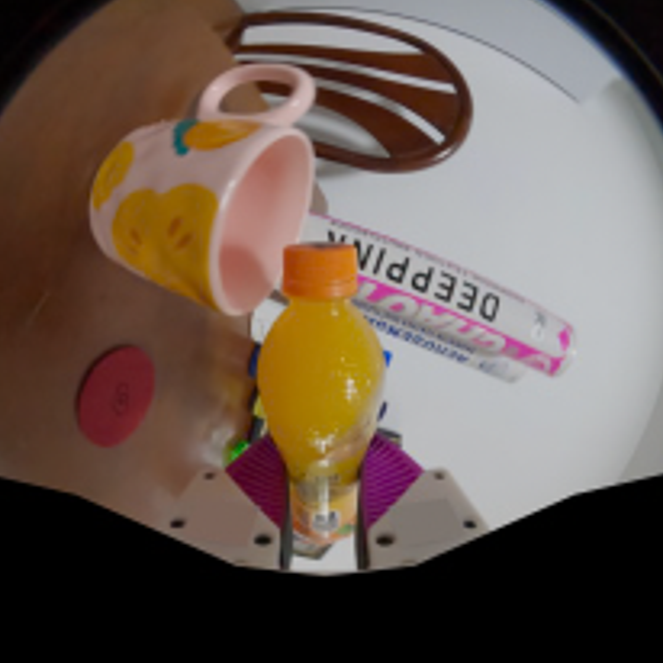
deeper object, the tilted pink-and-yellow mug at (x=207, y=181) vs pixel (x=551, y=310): pixel (x=551, y=310)
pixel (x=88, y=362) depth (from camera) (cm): 13.3
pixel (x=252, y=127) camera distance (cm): 8.6
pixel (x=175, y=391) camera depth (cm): 26.3
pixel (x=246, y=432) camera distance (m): 0.616
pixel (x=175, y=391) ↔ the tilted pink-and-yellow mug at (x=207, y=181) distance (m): 0.252
